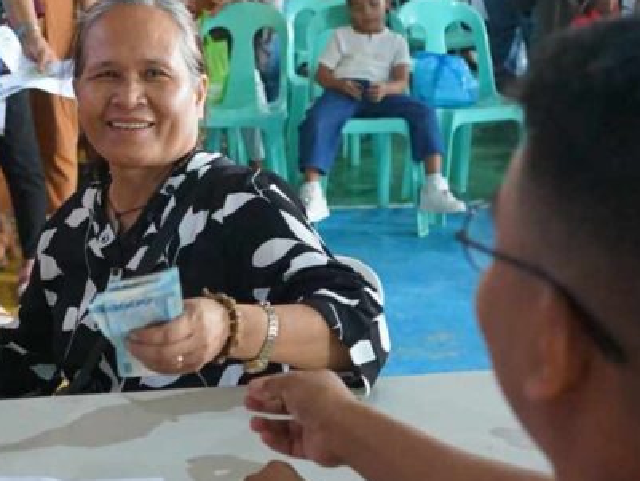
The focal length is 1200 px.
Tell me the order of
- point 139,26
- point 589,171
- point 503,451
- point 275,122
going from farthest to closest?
point 275,122, point 139,26, point 503,451, point 589,171

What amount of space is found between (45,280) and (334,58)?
3763mm

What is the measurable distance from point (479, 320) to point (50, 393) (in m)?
1.20

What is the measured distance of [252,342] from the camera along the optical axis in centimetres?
152

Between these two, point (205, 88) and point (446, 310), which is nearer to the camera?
point (205, 88)

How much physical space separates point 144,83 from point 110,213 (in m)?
0.21

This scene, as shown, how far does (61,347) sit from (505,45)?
6212 millimetres

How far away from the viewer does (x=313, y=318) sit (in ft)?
5.25

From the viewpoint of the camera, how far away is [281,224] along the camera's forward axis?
171 centimetres

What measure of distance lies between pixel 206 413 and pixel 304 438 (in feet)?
0.91

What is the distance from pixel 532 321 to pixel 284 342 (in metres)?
0.85

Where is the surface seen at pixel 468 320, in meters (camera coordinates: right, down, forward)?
(0.47, 0.26, 3.95)

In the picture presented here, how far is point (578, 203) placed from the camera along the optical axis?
27.7 inches

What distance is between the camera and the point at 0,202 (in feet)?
15.3

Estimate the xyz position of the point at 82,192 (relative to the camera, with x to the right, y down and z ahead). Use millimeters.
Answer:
(-391, -79, 1942)

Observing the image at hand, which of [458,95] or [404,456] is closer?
[404,456]

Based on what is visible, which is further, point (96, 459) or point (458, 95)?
point (458, 95)

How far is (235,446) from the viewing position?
4.71 ft

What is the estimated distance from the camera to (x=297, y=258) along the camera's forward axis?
66.9 inches

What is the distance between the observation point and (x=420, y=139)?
5.34 meters

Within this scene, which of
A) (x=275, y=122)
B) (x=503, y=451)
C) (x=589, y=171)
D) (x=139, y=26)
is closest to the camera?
(x=589, y=171)

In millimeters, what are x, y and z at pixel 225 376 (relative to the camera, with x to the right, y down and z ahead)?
(-139, 200, 1754)

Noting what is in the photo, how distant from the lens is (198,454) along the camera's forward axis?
1.41 metres
